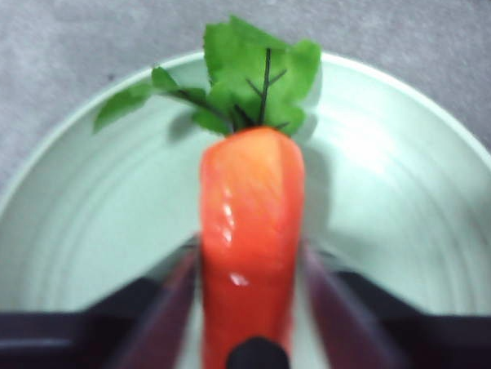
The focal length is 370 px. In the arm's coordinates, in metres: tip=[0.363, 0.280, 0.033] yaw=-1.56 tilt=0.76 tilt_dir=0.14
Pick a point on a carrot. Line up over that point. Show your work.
Carrot: at (249, 214)
Spot straight below the gripper: (251, 242)
Gap right in the picture ~ 0.002 m
Gap up in the picture ~ 0.005 m
Picture right, in the arm's axes = (cos(yaw), sin(yaw)) = (cos(-1.56), sin(-1.56)) = (0.011, -1.000)
Picture up, in the arm's axes = (-sin(yaw), cos(yaw)) = (1.000, 0.011)
Move = gap right * picture right + gap up * picture up = 0.002 * (0.011, -1.000) + 0.005 * (1.000, 0.011) = (0.005, -0.002) m
New position = tip + move = (0.363, 0.280) + (0.005, -0.002) = (0.368, 0.278) m
Length of the move = sqrt(0.005**2 + (-0.002)**2) = 0.005 m
Lined up before the move (within 0.02 m)? 0.005 < 0.02, so yes
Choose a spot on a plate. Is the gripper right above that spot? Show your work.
Plate: at (392, 182)
Spot straight below the gripper: (251, 242)
Gap right in the picture ~ 0.055 m
Gap up in the picture ~ 0.026 m
Picture right, in the arm's axes = (cos(yaw), sin(yaw)) = (cos(-1.56), sin(-1.56)) = (0.011, -1.000)
Picture up, in the arm's axes = (-sin(yaw), cos(yaw)) = (1.000, 0.011)
Move = gap right * picture right + gap up * picture up = 0.055 * (0.011, -1.000) + 0.026 * (1.000, 0.011) = (0.027, -0.055) m
New position = tip + move = (0.363, 0.280) + (0.027, -0.055) = (0.390, 0.225) m
Length of the move = sqrt(0.027**2 + (-0.055)**2) = 0.061 m
Lined up (within 0.02 m)? 0.061 >= 0.02, so no
